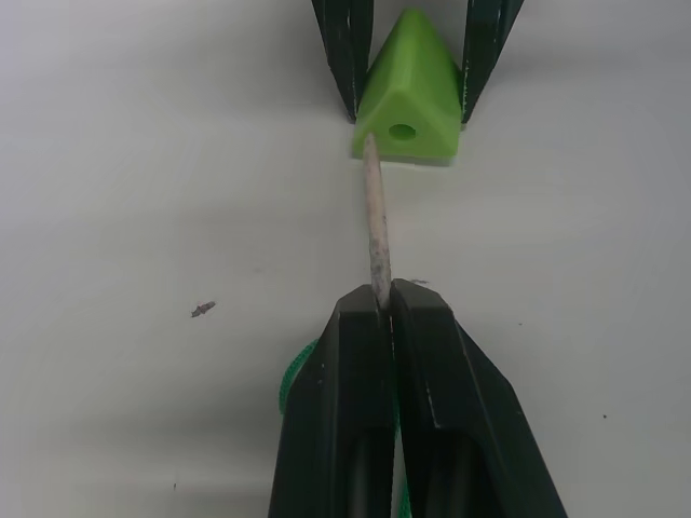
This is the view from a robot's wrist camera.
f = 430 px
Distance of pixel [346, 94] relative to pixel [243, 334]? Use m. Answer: 0.078 m
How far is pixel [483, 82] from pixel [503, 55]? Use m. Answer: 0.033 m
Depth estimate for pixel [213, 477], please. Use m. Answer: 0.109 m
